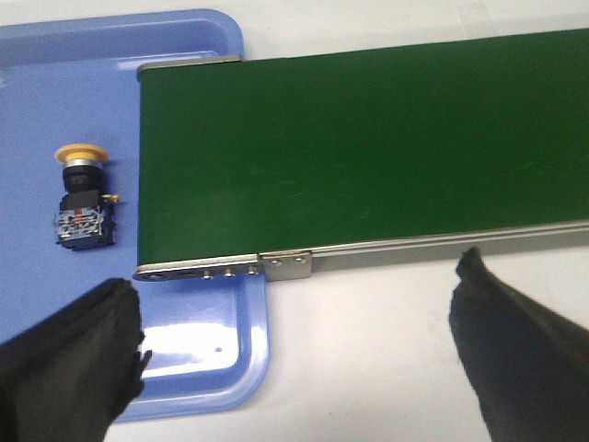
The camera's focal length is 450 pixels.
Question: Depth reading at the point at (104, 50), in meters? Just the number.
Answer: 0.414

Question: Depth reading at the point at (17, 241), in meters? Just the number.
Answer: 0.363

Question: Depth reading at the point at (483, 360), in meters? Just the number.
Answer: 0.099

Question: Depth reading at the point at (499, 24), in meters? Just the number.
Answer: 0.434

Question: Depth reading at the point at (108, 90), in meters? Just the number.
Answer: 0.410

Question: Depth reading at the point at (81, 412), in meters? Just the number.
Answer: 0.085

